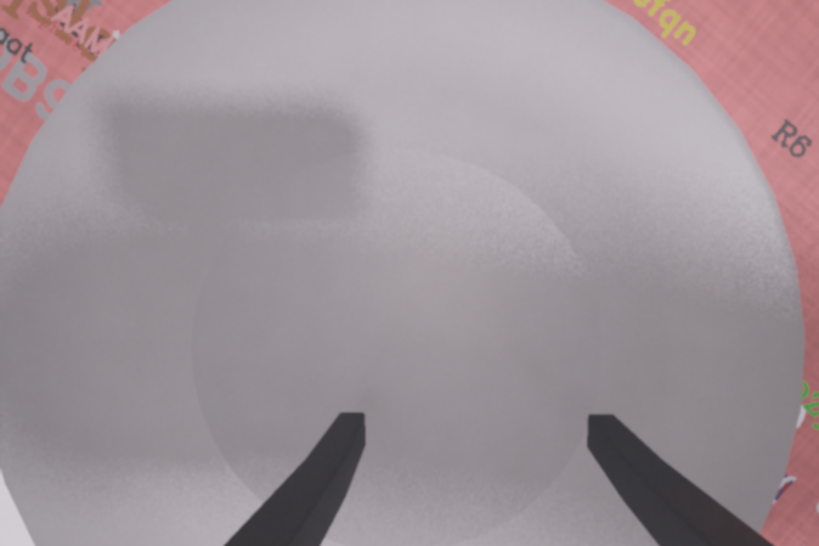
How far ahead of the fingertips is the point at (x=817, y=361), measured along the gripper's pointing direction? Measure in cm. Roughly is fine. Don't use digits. two centimetres
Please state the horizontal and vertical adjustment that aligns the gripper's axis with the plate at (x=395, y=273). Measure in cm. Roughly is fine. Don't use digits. left three centimetres and up five centimetres
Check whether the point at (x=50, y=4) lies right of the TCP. no
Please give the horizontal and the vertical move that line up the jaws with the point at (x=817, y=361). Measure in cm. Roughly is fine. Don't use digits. right twelve centimetres and up two centimetres
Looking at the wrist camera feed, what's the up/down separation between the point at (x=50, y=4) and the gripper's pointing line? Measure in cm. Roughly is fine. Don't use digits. up fourteen centimetres
